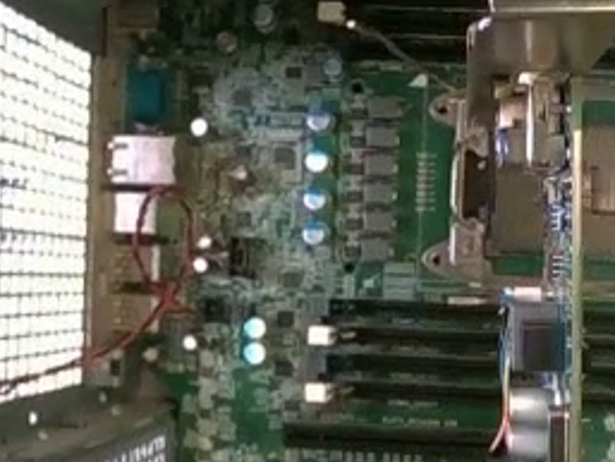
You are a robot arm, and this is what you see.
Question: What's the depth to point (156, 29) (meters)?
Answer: 0.369 meters.

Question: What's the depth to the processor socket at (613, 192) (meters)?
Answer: 0.333 meters.

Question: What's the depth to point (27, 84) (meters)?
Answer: 0.293 meters.

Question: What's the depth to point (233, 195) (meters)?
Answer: 0.361 meters.

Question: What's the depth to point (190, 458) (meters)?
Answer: 0.362 meters.

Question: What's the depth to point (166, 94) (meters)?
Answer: 0.367 meters.

